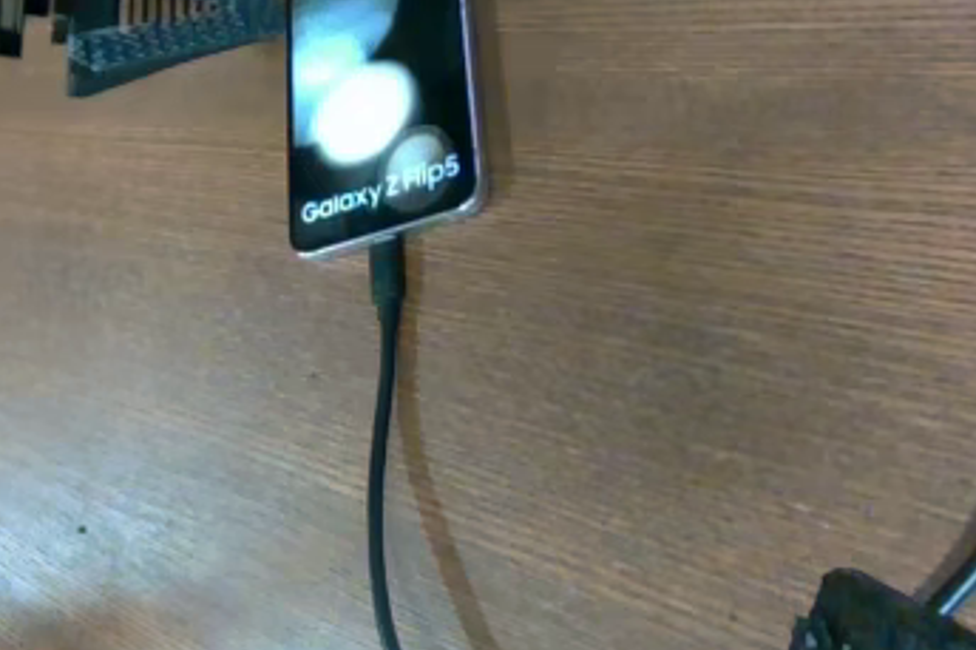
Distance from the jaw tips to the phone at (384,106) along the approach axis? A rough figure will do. approximately 22 cm
